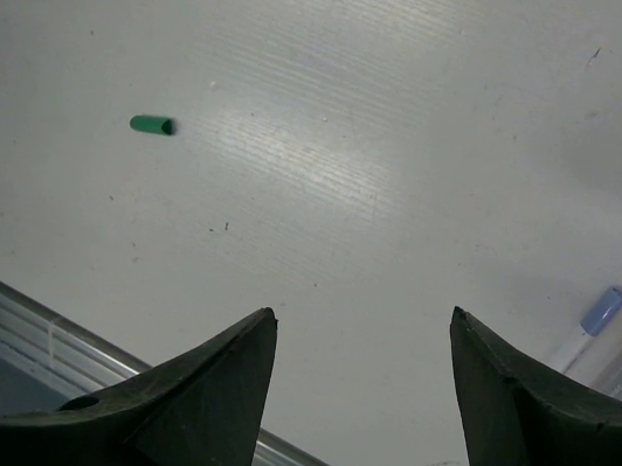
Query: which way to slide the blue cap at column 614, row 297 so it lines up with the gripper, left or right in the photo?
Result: Left
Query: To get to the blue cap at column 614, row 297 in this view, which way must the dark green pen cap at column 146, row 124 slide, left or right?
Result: Right
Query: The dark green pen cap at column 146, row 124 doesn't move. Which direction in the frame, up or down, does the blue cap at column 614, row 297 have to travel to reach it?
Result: Up
